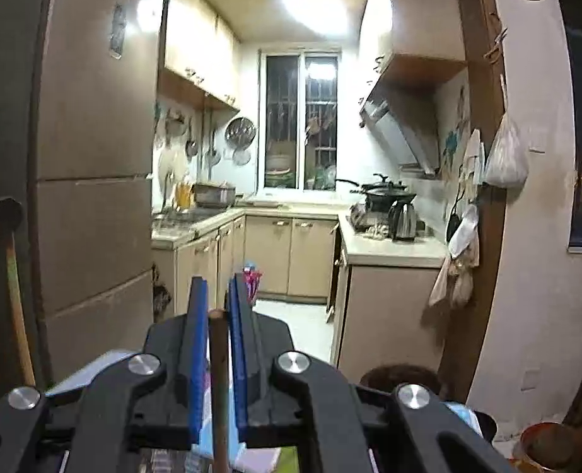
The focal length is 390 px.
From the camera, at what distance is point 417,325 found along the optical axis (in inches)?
67.49

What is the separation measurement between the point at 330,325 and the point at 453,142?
62.68 inches

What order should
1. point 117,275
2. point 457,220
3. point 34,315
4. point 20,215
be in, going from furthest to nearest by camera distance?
point 457,220, point 117,275, point 34,315, point 20,215

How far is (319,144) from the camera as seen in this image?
3.60 meters

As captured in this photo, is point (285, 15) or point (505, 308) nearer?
point (505, 308)

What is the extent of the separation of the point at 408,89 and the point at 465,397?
5.538 ft

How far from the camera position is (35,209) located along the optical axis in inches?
30.85

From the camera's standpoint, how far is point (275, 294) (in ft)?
10.84

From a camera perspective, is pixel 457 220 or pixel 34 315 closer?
pixel 34 315

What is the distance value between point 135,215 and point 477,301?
4.416 feet

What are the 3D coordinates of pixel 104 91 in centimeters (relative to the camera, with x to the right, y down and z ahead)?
(-53.2, -41.9, 96.8)

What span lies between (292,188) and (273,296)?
3.429ft

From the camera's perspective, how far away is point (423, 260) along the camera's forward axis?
1.66 meters

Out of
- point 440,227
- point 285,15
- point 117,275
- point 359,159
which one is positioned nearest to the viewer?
point 117,275

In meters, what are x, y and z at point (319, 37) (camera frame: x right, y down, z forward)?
(0.315, -1.776, 3.178)

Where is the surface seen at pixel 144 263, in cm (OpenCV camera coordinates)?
(-51.8, 10.2, 130.9)

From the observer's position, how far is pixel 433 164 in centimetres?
217.4

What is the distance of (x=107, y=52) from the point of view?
3.114 ft

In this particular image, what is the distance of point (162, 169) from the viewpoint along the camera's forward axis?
8.932 feet

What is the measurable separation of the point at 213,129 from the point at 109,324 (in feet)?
8.89

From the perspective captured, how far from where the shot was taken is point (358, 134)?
347.3 cm

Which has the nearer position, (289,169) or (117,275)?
(117,275)

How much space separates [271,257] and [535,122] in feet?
7.75
